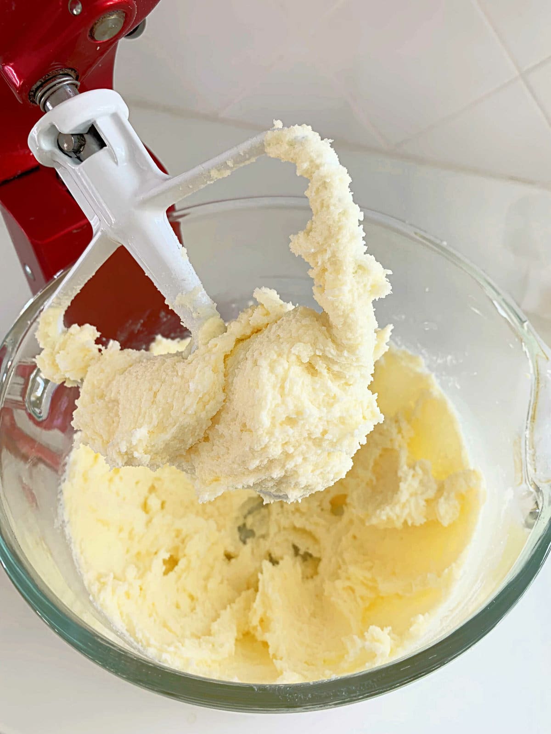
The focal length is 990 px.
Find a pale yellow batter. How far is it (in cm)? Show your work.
Position in the image: (283, 551)
Opposite edges: (92, 595), (477, 507)
Size in the image = √((477 - 92)² + (595 - 507)²) = 395 px
True size ≈ 17.0 cm
Depth = focal length · true size / size in the image = 990 · 17.0 / 395 = 42.6 cm
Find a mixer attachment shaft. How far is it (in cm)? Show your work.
Position in the image: (128, 197)
Opposite edges: (57, 91), (220, 329)
Size in the image = √((220 - 57)² + (329 - 91)²) = 288 px
True size ≈ 9.7 cm
Depth = focal length · true size / size in the image = 990 · 9.7 / 288 = 33.3 cm
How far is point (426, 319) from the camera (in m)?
0.464
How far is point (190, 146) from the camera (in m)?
0.546
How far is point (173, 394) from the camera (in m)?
0.345
